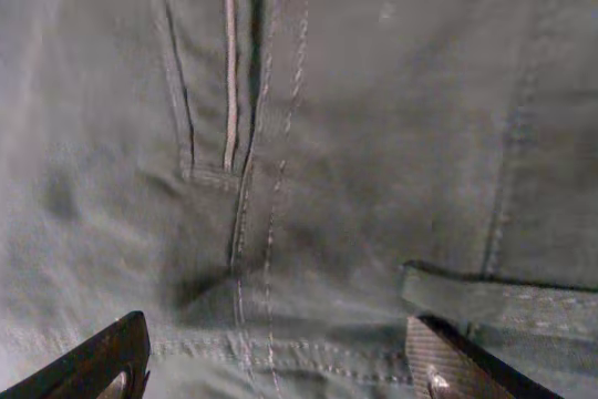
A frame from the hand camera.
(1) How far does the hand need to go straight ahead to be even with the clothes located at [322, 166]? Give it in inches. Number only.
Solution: 0.9
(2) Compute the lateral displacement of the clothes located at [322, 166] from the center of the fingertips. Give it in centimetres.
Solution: right 1.0
